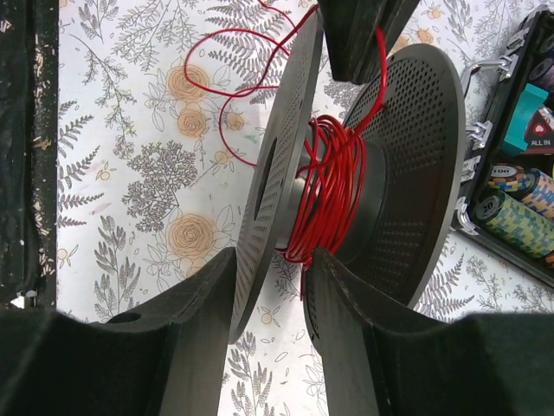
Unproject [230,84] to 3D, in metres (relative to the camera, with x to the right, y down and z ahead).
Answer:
(-0.046, -0.125, 0.333)

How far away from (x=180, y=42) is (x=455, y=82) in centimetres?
27.7

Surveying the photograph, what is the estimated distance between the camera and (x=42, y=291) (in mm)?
272

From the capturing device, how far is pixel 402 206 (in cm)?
16.4

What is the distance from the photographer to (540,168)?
374mm

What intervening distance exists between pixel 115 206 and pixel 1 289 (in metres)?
0.106

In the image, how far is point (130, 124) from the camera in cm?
30.7

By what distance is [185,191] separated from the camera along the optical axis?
30.5 cm

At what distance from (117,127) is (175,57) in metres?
0.089

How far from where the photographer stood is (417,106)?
6.66 inches

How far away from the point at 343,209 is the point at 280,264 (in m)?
0.144

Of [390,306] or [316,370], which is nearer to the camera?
[390,306]

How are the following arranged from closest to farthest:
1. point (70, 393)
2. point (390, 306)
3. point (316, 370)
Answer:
1. point (70, 393)
2. point (390, 306)
3. point (316, 370)

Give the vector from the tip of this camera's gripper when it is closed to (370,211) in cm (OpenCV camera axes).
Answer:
(5.2, -2.0, 3.4)

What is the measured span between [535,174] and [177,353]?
0.394m

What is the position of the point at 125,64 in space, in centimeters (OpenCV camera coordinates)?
(-14.2, -13.8, 31.6)

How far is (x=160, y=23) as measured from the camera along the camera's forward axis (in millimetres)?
331

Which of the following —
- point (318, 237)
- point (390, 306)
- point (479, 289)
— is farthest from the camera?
point (479, 289)

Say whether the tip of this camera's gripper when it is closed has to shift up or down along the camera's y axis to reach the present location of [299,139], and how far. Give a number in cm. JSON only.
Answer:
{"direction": "up", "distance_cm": 4.5}

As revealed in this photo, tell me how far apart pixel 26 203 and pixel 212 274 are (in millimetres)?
261

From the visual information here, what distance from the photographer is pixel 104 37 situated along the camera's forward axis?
317mm

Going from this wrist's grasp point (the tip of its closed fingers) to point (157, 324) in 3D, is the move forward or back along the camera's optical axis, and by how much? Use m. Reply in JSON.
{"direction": "back", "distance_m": 0.084}

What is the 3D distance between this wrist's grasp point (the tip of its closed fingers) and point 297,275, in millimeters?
167

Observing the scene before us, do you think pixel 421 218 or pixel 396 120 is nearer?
pixel 421 218

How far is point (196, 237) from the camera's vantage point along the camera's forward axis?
29.9cm

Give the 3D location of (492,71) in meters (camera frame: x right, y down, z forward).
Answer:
(0.257, -0.168, 0.402)

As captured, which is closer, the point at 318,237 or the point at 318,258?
the point at 318,258
